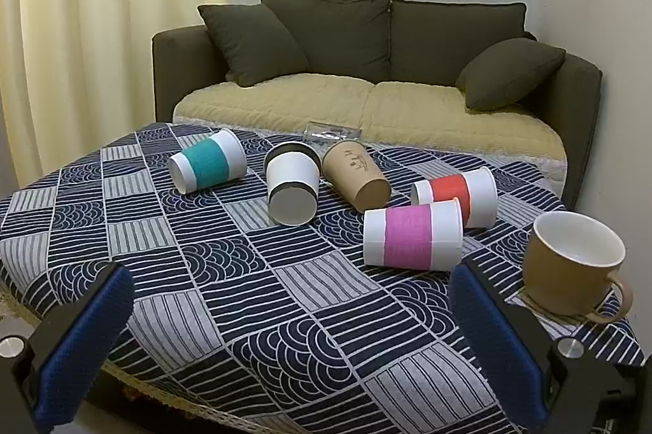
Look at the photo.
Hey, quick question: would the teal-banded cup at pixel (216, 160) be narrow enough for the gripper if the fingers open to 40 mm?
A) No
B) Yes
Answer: A) No
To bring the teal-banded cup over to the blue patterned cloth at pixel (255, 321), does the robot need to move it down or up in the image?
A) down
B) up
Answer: A) down
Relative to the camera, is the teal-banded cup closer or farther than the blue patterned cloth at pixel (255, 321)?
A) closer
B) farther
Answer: B) farther
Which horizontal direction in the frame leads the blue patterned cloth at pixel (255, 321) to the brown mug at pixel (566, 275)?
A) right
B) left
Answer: A) right
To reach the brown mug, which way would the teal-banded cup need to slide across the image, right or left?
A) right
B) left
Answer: A) right
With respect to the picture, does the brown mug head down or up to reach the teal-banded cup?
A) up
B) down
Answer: A) up
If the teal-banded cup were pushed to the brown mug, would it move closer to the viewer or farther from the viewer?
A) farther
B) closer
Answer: B) closer
